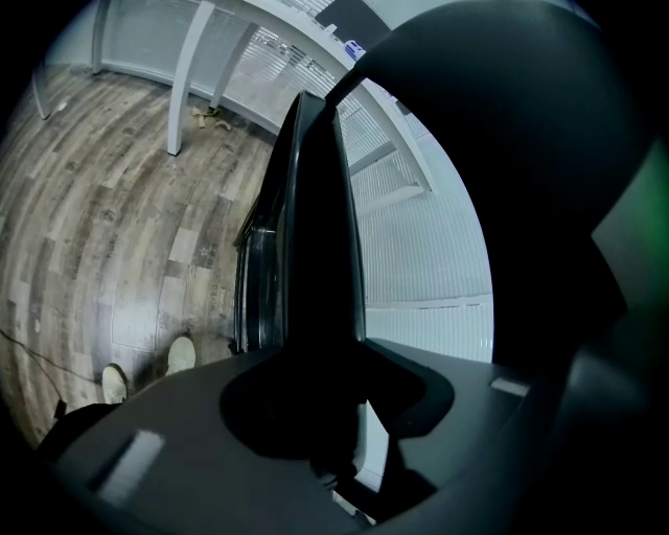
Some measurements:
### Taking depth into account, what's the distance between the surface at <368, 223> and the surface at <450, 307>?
About 73.6 cm apart.

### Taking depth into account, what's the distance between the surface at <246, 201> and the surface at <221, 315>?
About 58.2 cm apart.

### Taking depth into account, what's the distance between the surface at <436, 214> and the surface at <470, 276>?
About 37.2 cm apart.

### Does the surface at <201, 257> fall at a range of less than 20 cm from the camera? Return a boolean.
false

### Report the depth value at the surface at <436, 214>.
I'd say 74.7 cm.

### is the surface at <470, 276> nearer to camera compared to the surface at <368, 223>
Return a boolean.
true

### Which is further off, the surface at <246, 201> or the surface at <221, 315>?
I'd go with the surface at <246, 201>.

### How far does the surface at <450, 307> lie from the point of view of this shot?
It's 62.3 cm away.

